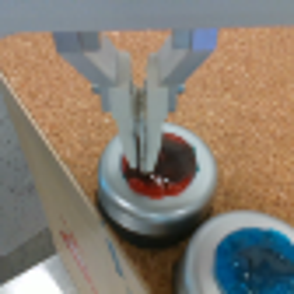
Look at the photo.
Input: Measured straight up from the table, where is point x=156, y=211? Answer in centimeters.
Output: 3.5
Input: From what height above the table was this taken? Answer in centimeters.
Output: 20.2
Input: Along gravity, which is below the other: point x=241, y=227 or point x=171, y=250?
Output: point x=171, y=250
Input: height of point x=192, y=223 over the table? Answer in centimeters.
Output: 2.2
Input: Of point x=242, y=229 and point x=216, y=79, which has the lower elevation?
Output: point x=216, y=79
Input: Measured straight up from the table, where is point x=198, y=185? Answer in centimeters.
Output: 3.7
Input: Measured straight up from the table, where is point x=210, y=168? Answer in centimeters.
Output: 3.7
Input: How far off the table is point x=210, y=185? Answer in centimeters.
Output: 3.5
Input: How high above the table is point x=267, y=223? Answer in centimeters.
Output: 4.0
